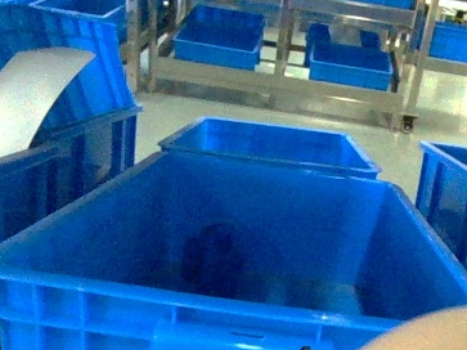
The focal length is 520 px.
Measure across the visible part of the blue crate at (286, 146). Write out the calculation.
True size ≈ 33.5 cm
Edge pixels: (178, 132), (369, 158)
Apparent size = √((369 − 178)² + (158 − 132)²) = 193 px
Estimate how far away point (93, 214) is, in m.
0.452
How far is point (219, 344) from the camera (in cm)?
29.3
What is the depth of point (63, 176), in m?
0.702
